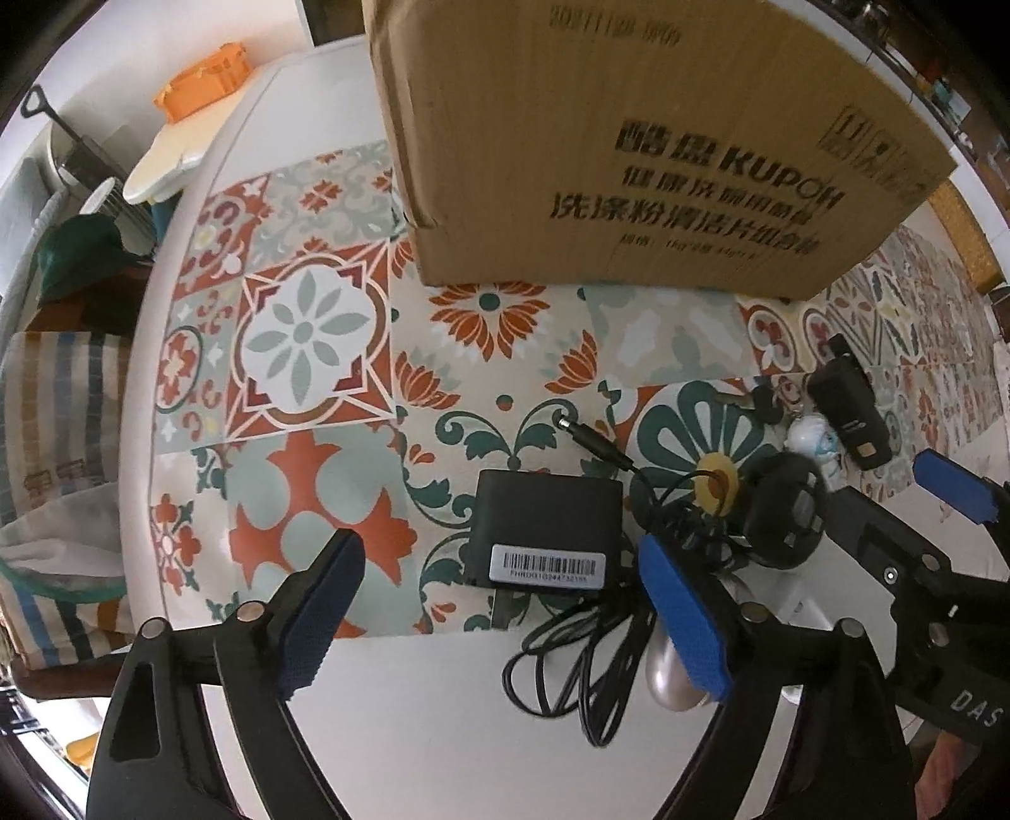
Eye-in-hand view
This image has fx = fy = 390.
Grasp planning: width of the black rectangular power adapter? about 5.1 centimetres
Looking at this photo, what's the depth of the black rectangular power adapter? about 12.3 centimetres
